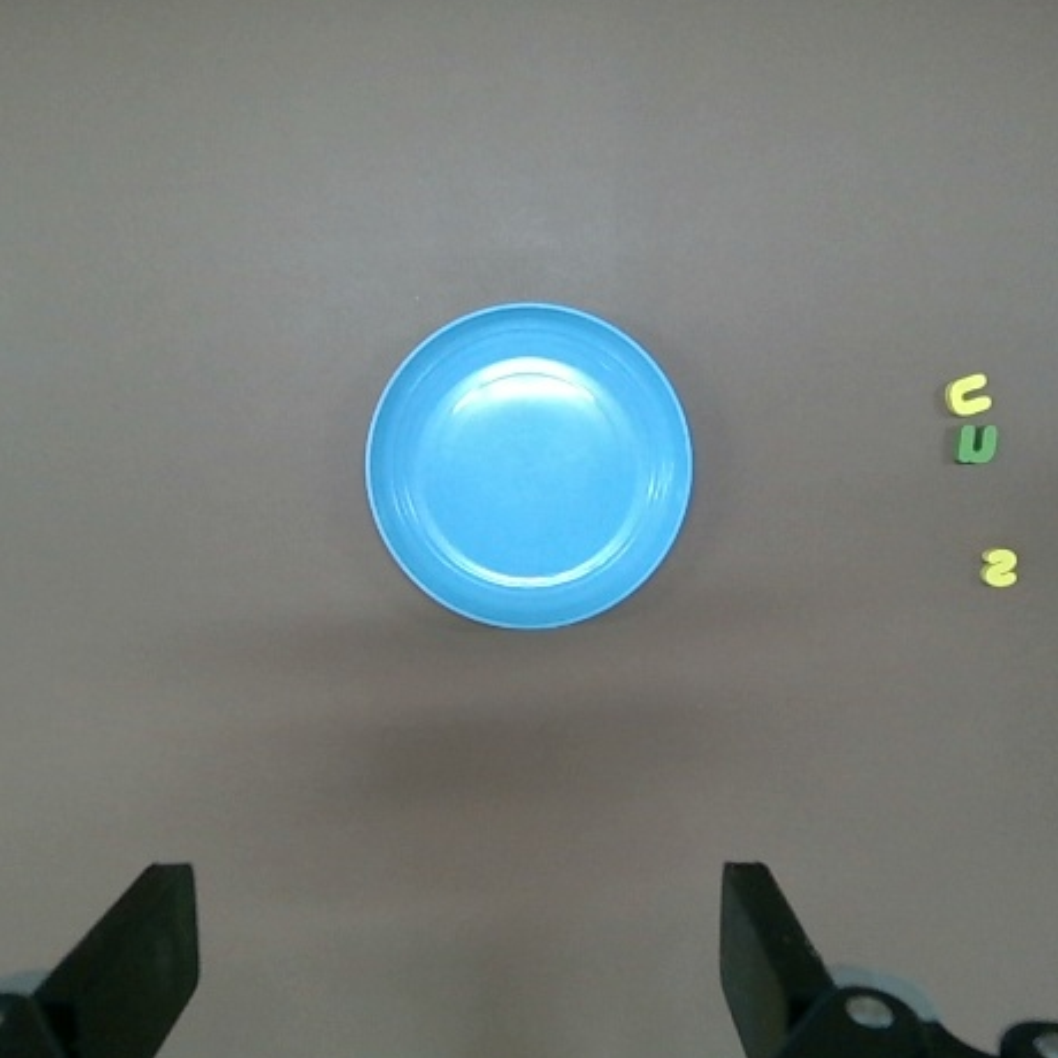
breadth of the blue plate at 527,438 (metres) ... 0.196
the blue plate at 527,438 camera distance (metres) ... 0.555
